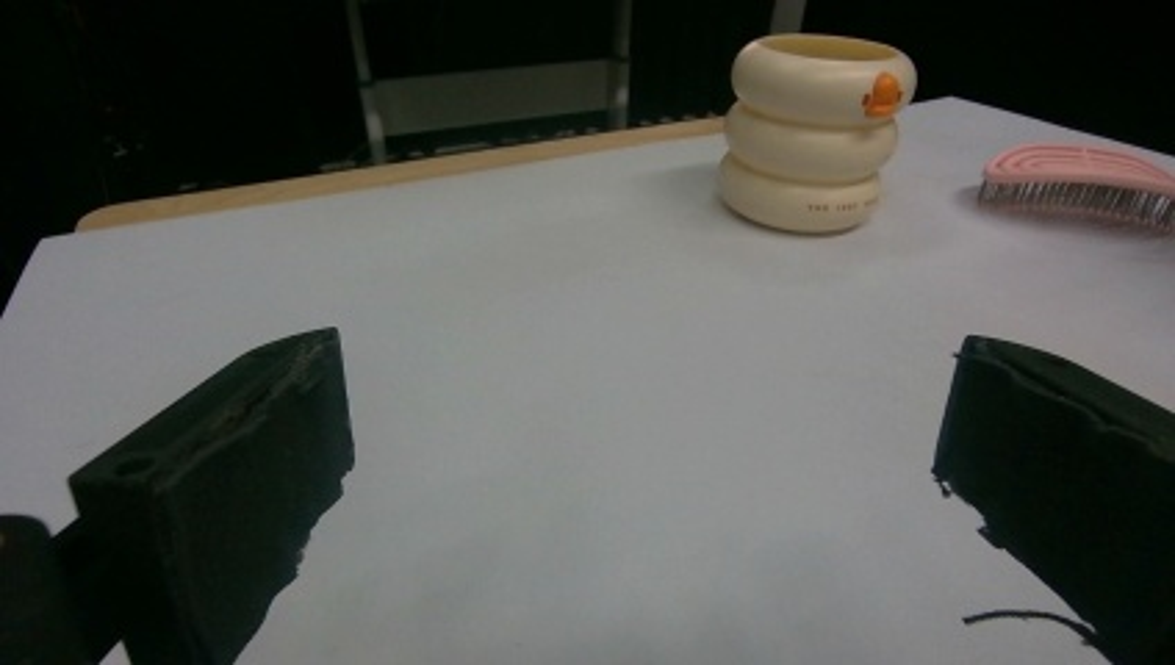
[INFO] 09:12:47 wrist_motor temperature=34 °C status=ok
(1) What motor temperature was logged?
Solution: The logged wrist motor temperature was 34 °C.
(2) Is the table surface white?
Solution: Yes, it's white.
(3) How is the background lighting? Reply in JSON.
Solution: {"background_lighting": "dark"}
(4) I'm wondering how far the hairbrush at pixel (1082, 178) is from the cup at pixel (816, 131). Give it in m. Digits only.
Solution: 0.190
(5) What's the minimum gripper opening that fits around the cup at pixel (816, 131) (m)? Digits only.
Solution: 0.100
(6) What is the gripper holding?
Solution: The gripper isn't holding anything.
